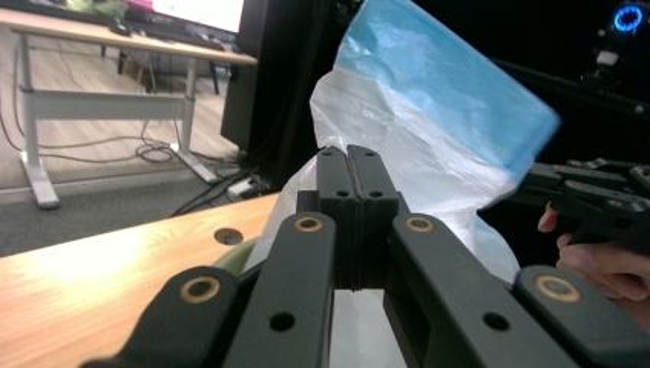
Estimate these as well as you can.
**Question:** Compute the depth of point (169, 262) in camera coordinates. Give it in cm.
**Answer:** ~47.2cm

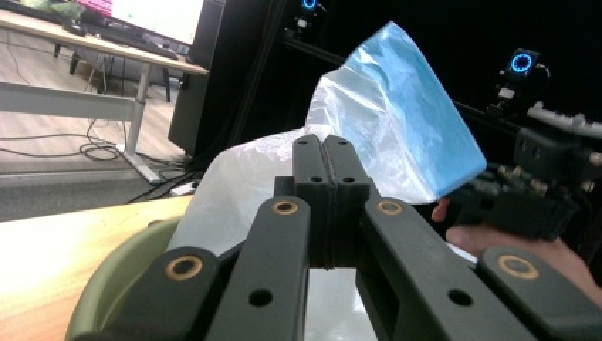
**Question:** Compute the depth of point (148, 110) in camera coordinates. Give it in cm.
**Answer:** ~303.4cm

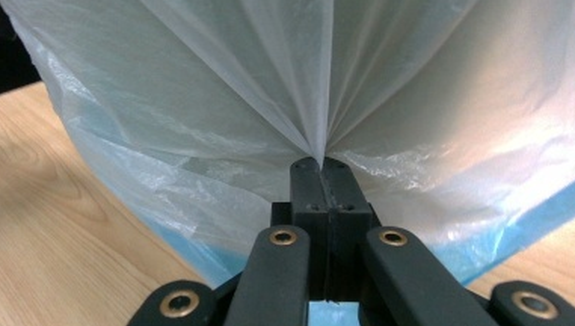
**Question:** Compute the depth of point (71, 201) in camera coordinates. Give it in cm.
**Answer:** ~25.0cm

